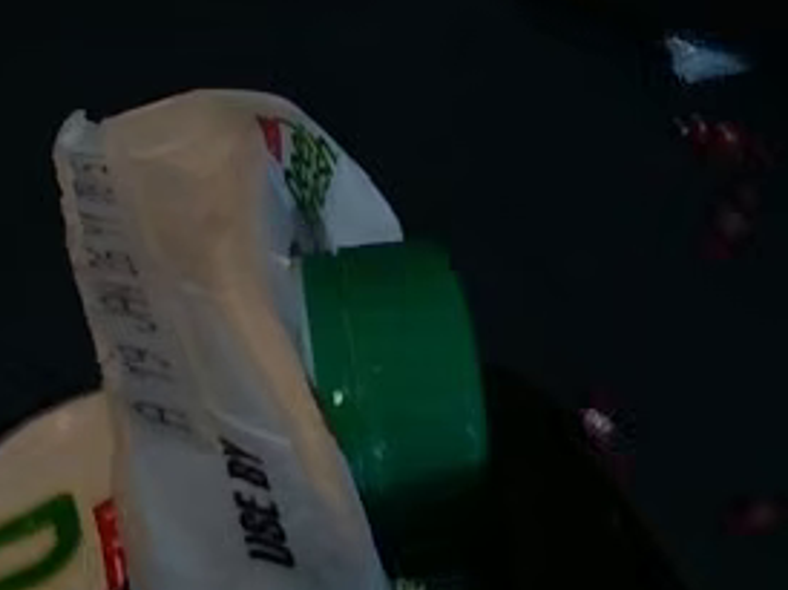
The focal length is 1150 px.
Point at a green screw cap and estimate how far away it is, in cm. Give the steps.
Pixel: (398, 389)
Edge pixels: (374, 245), (428, 568)
Size in pixels = √((428 - 374)² + (568 - 245)²) = 327 px
Physical size ≈ 2.5 cm
Distance = focal length · physical size / size in pixels = 1150 · 2.5 / 327 = 8.8 cm
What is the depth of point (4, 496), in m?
0.12
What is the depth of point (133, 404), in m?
0.07
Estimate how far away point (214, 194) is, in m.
0.09
